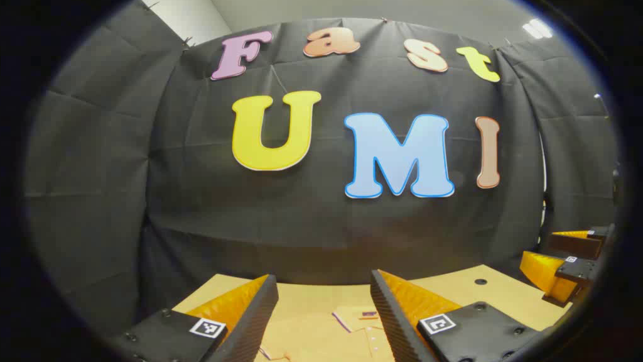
Input: Roughly how far is point [462, 152] from point [403, 71] in the actual scene? Round it.
Output: approx. 47 cm
Input: Less than 130 cm from the camera: is that where point [382, 190] is? Write 1 for yes and 0 for no.
Output: 1
Input: I want to know how far point [403, 71] is from the camera. Round it.
Output: approx. 72 cm
Input: For this image, determine the depth of point [328, 256]. Round it.
Output: approx. 66 cm
Input: What's the spatial distance between point [328, 256] and point [382, 190]? Round it.
Output: approx. 32 cm
